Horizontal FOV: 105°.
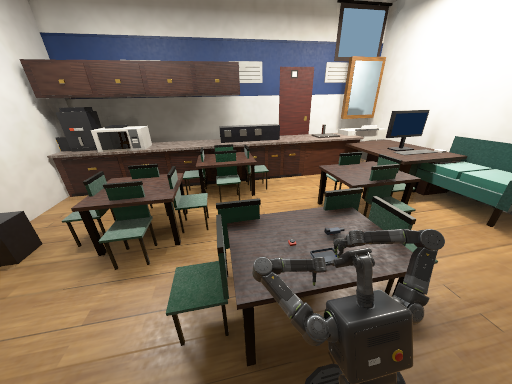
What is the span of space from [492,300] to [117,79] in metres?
6.069

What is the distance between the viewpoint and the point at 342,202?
6.825ft

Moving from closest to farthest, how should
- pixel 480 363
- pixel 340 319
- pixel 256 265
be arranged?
1. pixel 340 319
2. pixel 256 265
3. pixel 480 363

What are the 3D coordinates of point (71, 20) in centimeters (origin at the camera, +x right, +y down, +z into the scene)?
(-376.5, -350.0, 403.6)

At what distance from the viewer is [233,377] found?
1419 millimetres

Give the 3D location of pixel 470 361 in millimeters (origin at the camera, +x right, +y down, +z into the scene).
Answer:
(1600, 1265, 1476)

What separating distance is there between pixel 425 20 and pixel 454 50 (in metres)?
1.086

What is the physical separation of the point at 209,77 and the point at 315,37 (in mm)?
3088

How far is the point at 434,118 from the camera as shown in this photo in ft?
14.116

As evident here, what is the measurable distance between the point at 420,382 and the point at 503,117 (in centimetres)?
434.5

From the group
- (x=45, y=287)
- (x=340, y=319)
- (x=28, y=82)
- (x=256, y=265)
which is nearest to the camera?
(x=340, y=319)

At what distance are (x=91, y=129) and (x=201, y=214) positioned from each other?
2.983 meters

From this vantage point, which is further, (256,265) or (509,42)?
(509,42)

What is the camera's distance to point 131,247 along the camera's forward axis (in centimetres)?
274.0

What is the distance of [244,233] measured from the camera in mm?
1750

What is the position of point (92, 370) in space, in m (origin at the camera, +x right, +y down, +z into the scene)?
(-1.219, 1.331, 1.475)

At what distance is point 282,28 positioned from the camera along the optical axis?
4.789 meters

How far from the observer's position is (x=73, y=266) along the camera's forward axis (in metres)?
2.438

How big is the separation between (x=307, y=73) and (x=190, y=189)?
430.6cm

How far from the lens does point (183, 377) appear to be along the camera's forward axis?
1.425 meters

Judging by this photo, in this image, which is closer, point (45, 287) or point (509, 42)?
point (45, 287)

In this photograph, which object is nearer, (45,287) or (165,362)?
(165,362)

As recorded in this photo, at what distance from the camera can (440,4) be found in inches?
156.88
